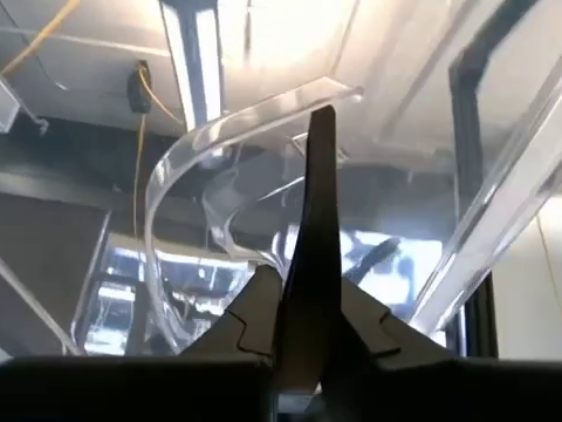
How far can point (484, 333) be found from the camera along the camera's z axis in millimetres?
601

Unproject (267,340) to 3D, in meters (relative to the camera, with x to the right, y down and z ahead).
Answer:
(-0.002, 0.021, 0.062)

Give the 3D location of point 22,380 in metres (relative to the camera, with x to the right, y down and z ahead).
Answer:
(-0.024, 0.016, 0.033)

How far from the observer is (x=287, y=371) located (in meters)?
0.080

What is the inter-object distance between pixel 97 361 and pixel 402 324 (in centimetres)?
5.3

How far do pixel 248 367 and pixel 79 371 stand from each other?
0.016m

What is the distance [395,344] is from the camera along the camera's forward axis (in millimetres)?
62

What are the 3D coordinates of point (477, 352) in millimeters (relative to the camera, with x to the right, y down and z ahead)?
(298, 215, 595)

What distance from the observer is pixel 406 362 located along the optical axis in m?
0.056

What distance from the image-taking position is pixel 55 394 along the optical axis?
0.034 meters

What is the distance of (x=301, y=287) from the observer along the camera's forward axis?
2.84 inches

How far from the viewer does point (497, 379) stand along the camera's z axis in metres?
0.035

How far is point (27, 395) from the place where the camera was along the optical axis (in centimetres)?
3.4

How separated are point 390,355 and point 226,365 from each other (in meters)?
0.034

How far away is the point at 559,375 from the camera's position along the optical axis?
0.036 meters
